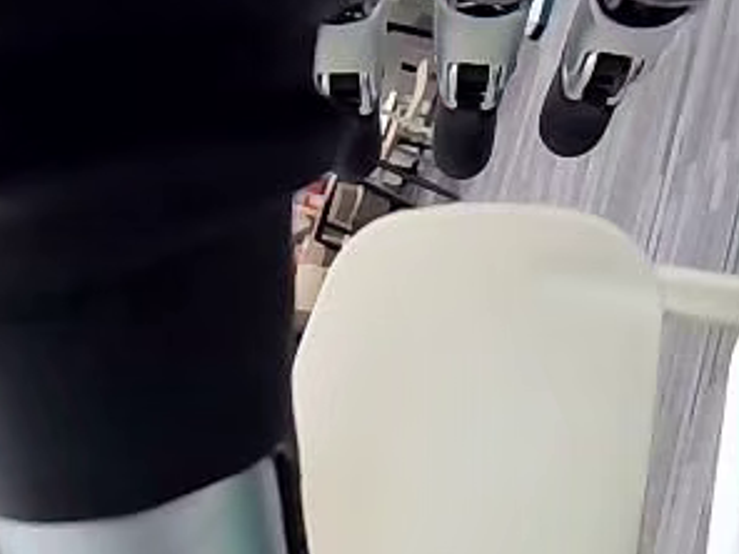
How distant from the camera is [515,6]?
5.36 inches

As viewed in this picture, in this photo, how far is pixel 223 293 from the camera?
0.196 feet

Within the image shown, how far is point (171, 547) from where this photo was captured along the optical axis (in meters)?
0.06

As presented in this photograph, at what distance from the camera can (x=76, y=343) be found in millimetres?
56

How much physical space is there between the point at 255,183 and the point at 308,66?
0.01 m

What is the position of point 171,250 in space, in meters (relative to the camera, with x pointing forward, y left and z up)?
(0.055, 0.014, 0.002)

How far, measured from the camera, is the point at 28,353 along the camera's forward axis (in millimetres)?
56

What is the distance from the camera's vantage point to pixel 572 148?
0.17 metres

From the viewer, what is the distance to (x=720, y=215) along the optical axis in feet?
4.75

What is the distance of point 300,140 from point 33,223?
21mm

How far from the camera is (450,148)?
0.18 m

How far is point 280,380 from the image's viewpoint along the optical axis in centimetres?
6.8

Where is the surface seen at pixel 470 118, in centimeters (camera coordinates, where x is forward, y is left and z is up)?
(17.3, -2.2, 3.5)

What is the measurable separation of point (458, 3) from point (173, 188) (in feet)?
0.32

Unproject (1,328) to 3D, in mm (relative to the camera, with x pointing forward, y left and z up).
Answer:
(55, 27, -4)
